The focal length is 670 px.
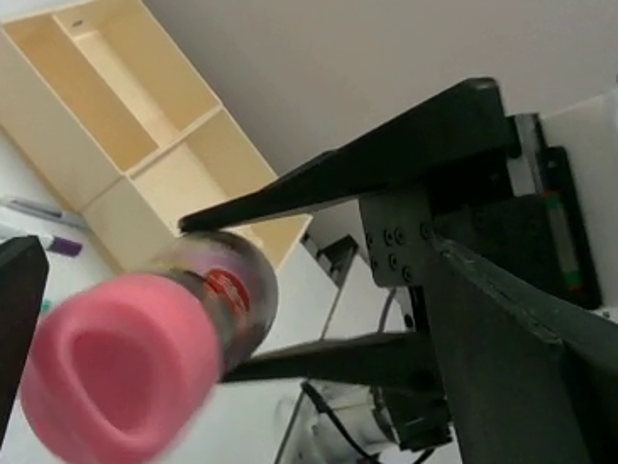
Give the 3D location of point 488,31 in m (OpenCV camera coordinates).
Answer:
(0.212, -0.238, 0.783)

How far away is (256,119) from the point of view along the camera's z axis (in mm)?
916

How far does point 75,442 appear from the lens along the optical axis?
0.458ft

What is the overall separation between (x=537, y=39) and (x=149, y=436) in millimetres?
748

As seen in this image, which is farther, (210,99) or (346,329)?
(346,329)

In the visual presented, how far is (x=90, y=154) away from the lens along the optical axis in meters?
0.55

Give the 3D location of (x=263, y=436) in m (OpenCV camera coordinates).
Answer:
(-0.046, 0.196, 0.659)

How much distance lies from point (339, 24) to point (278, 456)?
0.51 meters

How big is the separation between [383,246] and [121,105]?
0.41m

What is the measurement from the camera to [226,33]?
86.2 cm

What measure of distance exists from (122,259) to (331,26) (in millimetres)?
417

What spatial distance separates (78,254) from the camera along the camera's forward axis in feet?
1.89

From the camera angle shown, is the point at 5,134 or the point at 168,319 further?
the point at 5,134

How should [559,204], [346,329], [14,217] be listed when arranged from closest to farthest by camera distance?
[559,204] → [14,217] → [346,329]

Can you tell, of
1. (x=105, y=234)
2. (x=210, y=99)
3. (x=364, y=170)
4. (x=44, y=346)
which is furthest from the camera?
(x=210, y=99)

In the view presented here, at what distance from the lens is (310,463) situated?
0.69m

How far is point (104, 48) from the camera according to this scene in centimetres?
73.2

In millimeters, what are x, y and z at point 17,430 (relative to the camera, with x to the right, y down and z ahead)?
(-205, 140, 464)

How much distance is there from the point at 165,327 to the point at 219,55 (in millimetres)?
785

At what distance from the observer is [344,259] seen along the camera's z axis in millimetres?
967

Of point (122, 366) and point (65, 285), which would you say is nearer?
point (122, 366)

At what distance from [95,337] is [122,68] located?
2.169 feet

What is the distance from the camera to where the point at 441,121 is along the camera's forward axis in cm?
20.2
